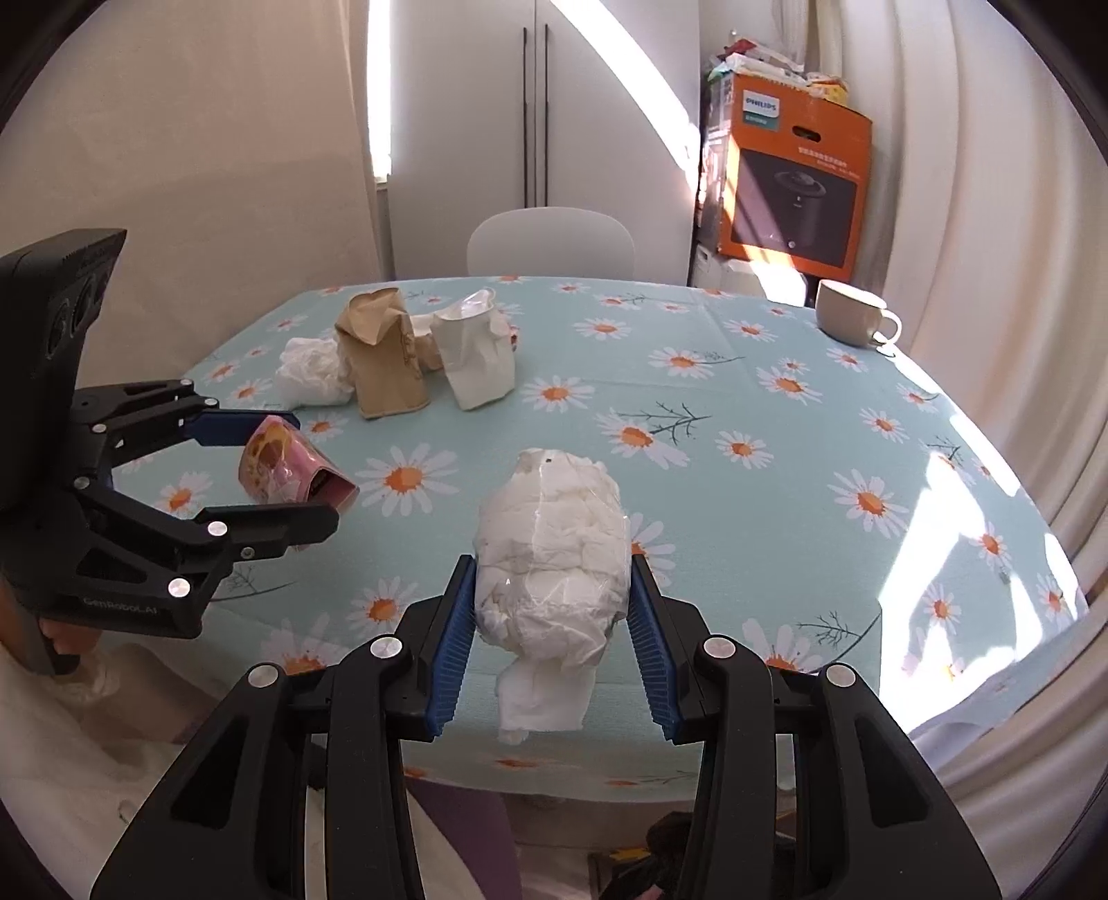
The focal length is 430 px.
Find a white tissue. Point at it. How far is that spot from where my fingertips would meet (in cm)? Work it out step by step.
Where the fingertips would meet: pixel (547, 580), depth ~ 12.9 cm
White tissue: pixel (552, 545), depth ~ 10.6 cm
Forward = object depth - fingertip depth = 10.6 - 12.9 = -2.3 cm
Right of the fingertips ~ 0.1 cm
Down from the fingertips ~ -1.6 cm
Total distance = sqrt(forward**2 + right**2 + down**2) = sqrt((-2.3)**2 + 0.1**2 + (-1.6)**2) = 2.8 cm
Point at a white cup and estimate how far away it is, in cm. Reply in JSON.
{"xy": [848, 313], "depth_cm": 42.3}
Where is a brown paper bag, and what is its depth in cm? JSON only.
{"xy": [374, 326], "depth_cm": 27.3}
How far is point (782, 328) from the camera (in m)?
0.467
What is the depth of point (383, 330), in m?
0.270
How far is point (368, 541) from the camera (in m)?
0.210
